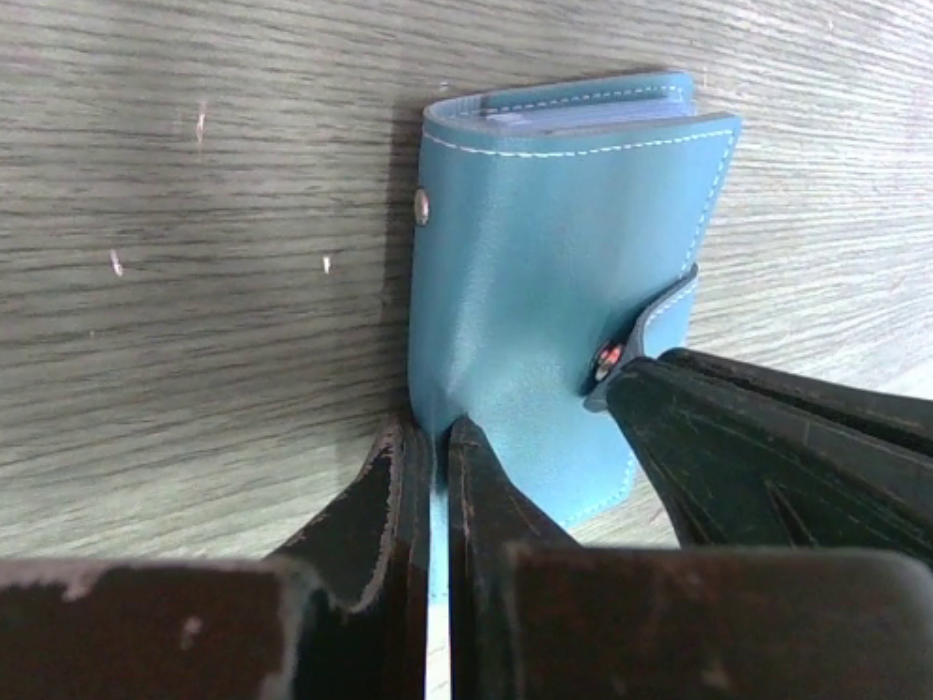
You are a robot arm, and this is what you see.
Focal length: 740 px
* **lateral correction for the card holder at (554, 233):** right 2.2 cm
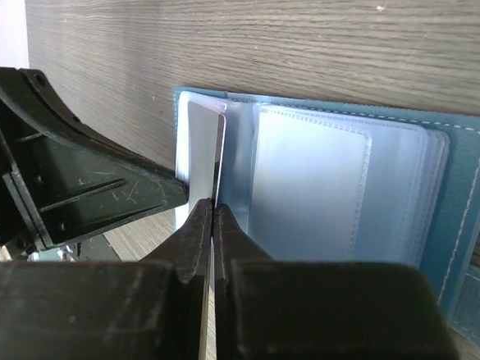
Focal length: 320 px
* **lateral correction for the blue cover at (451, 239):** right 7.1 cm
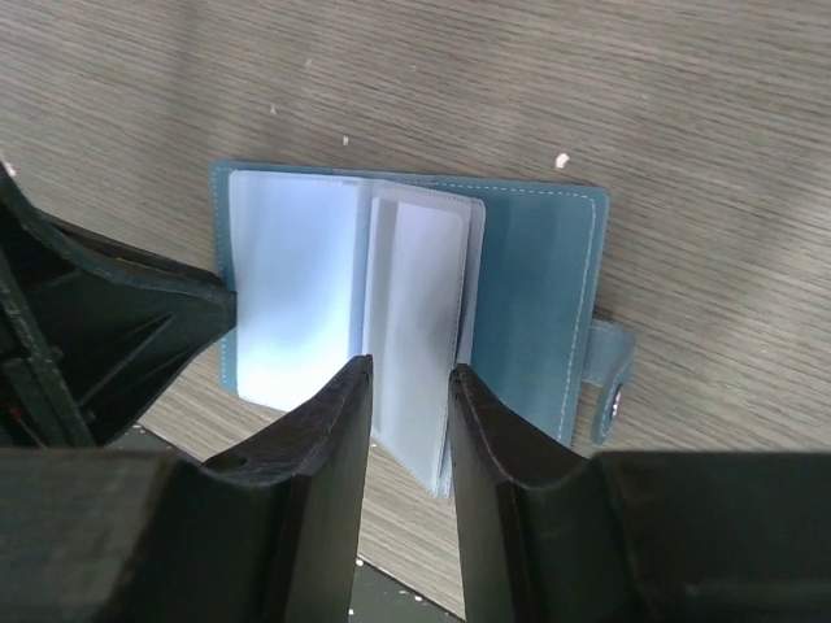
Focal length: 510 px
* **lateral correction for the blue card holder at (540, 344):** right 4.6 cm
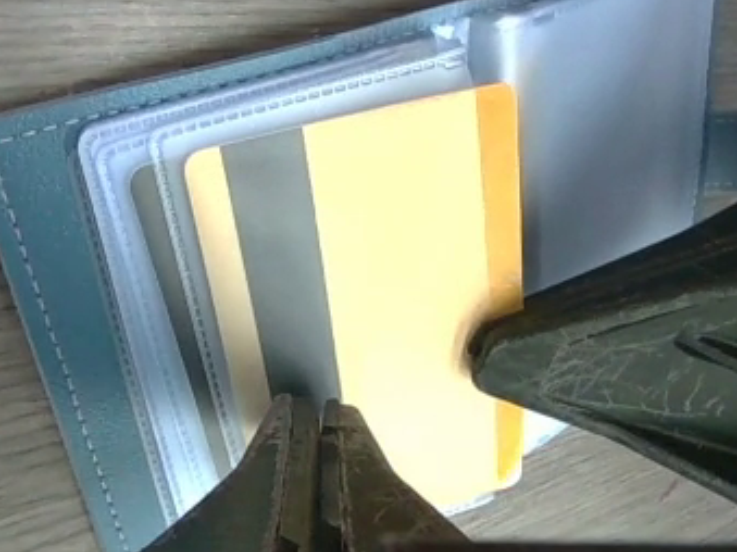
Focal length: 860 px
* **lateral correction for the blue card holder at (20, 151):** left 4.1 cm
